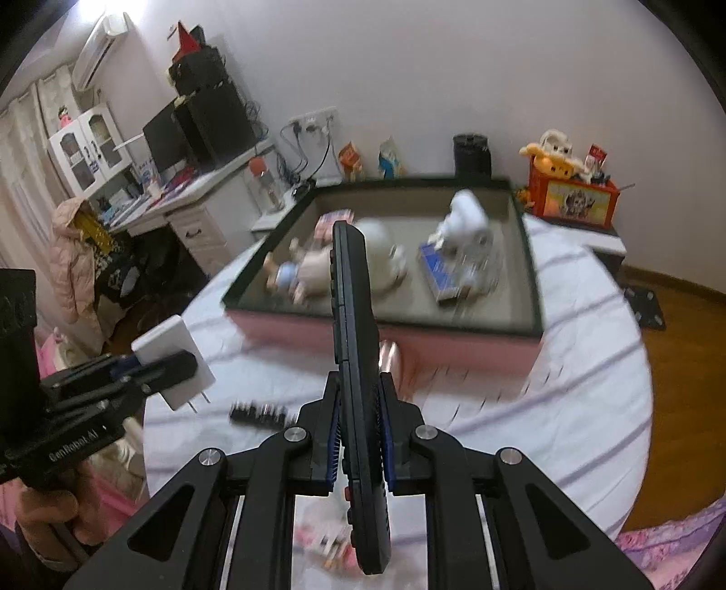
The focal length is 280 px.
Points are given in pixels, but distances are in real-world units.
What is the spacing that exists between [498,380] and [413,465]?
15.8 centimetres

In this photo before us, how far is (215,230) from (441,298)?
3.365 ft

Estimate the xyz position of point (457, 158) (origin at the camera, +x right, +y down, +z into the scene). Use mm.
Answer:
(367, -562, 873)

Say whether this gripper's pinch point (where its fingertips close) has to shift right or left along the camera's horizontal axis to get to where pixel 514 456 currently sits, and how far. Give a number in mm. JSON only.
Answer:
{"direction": "right", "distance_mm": 44}

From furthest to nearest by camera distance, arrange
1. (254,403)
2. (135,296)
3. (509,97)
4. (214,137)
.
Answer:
(135,296), (214,137), (509,97), (254,403)

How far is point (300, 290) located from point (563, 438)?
0.279 metres

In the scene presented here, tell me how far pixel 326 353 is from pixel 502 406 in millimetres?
160

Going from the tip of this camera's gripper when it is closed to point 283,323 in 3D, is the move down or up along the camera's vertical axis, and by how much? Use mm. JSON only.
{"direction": "up", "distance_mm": 25}

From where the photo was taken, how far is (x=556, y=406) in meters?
0.165

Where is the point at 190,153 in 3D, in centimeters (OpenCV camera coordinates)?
(-73.6, -69.4, 92.5)

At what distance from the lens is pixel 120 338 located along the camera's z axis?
1604 mm

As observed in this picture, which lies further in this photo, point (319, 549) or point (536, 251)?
point (536, 251)

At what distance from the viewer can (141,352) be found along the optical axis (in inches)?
5.14

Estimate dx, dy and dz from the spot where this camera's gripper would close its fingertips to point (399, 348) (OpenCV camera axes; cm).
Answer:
(2.9, -0.9, 7.4)

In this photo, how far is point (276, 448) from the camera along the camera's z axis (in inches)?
2.82

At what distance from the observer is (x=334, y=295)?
11.0 centimetres

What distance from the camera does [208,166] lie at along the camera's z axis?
0.974 m

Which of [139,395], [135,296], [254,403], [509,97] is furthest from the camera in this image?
[135,296]

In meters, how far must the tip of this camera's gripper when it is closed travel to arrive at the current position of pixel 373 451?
0.050

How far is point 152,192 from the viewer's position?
1205 millimetres

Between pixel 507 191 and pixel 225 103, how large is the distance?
1.229 m

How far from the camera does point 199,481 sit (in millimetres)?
54

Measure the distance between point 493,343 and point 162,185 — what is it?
2.153 meters

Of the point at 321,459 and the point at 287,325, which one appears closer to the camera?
the point at 321,459

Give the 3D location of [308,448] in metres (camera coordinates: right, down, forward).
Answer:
(-0.015, 0.042, 0.077)

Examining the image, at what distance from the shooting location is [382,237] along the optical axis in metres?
0.252

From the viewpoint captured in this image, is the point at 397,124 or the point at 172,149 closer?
the point at 397,124
